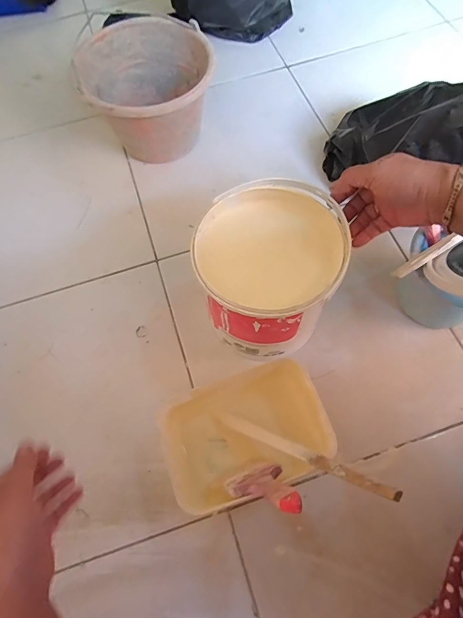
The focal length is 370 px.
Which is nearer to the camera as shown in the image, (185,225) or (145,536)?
(145,536)

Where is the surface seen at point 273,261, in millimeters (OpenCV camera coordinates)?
(51, -58, 448)

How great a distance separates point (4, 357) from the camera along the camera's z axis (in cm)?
57.6

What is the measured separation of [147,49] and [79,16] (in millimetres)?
412

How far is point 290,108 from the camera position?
774 mm

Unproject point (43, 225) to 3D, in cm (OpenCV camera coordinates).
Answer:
(-33.4, -14.9, 66.3)

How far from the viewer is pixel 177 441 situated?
0.47 metres

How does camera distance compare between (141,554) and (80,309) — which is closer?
(141,554)

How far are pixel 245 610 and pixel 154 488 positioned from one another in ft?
0.58

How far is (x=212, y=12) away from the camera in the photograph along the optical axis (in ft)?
2.54

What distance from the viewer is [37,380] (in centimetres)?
57.0

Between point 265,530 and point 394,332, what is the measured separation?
33.0 cm

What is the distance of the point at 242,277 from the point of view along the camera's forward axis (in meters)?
0.44

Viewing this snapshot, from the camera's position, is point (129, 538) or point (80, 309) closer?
point (129, 538)

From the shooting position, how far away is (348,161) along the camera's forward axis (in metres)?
0.63

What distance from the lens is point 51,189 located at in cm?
67.8

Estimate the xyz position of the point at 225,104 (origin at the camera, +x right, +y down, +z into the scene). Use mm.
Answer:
(-14, -437, 795)

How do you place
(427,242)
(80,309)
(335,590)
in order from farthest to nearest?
1. (80,309)
2. (427,242)
3. (335,590)

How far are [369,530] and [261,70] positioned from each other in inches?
35.03

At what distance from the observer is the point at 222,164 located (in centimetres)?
72.7

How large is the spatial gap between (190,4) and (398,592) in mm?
1036

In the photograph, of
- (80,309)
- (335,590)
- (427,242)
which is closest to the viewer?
(335,590)

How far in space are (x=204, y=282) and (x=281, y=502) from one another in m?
0.24
